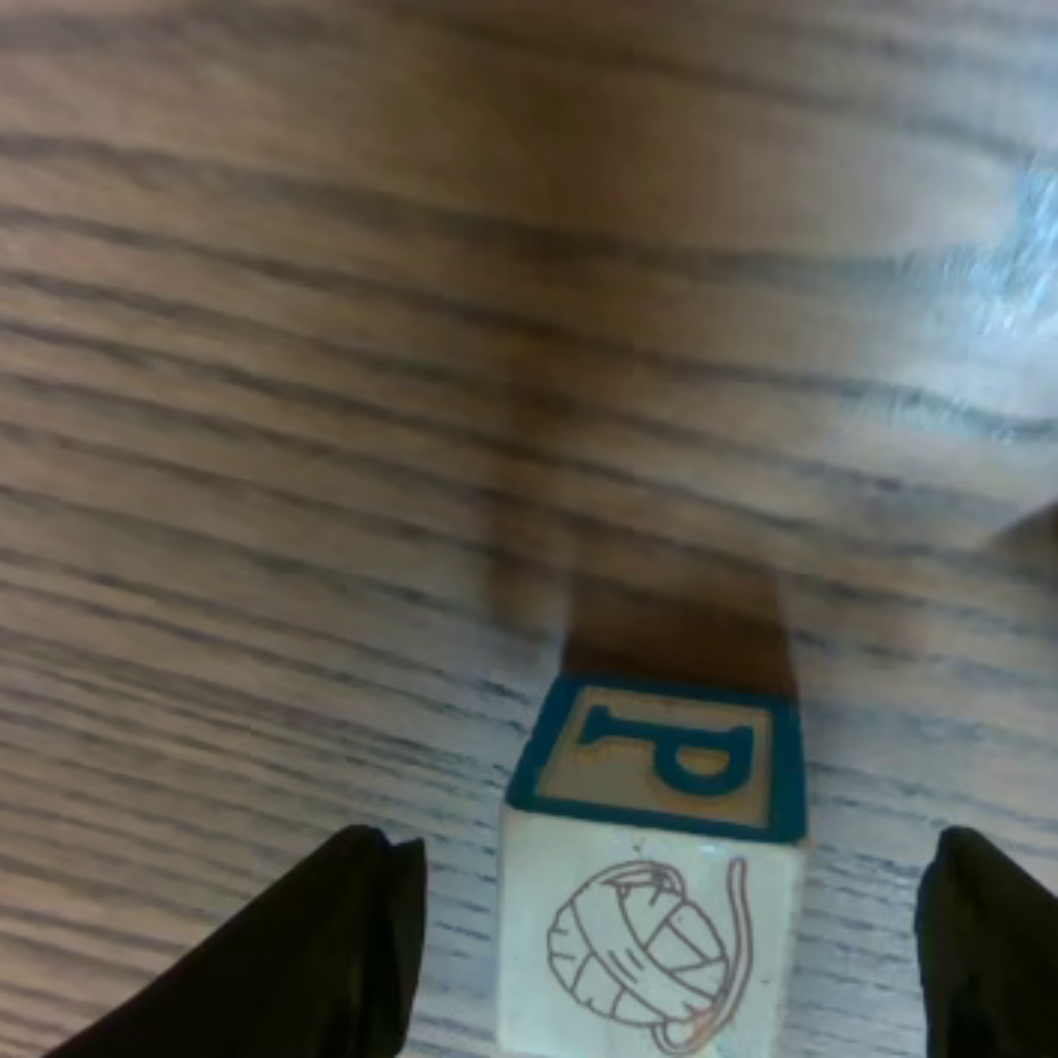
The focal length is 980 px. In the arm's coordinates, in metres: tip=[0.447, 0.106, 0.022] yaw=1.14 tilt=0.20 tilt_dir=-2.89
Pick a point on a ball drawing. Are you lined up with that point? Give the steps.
Ball drawing: pixel (650, 969)
Spot straight below the gripper: (628, 883)
Offset right in the picture ≈ 0.002 m
Offset up in the picture ≈ -0.008 m
Picture right, in the arm's axes = (cos(yaw), sin(yaw)) = (cos(1.14), sin(1.14)) = (0.418, 0.909)
Picture up, in the arm's axes = (-sin(yaw), cos(yaw)) = (-0.909, 0.418)
Move = offset right × picture right + offset up × picture up = 0.002 × (0.418, 0.909) + (-0.008) × (-0.909, 0.418) = (0.008, -0.002) m
Goal = tip + move = (0.447, 0.106) + (0.008, -0.002) = (0.455, 0.104) m
Distance to move = √(0.008² + (-0.002)²) = 0.008 m
Lined up (within 0.02 m)? 0.008 < 0.02, so yes
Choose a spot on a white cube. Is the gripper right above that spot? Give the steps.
White cube: pixel (656, 790)
Spot straight below the gripper: (628, 883)
Offset right in the picture ≈ 0.003 m
Offset up in the picture ≈ 0.009 m
Picture right, in the arm's axes = (cos(yaw), sin(yaw)) = (cos(1.14), sin(1.14)) = (0.418, 0.909)
Picture up, in the arm's axes = (-sin(yaw), cos(yaw)) = (-0.909, 0.418)
Move = offset right × picture right + offset up × picture up = 0.003 × (0.418, 0.909) + 0.009 × (-0.909, 0.418) = (-0.007, 0.006) m
Goal = tip + move = (0.447, 0.106) + (-0.007, 0.006) = (0.440, 0.112) m
Distance to move = √((-0.007)² + 0.006²) = 0.009 m
Lined up (within 0.02 m)? 0.009 < 0.02, so yes
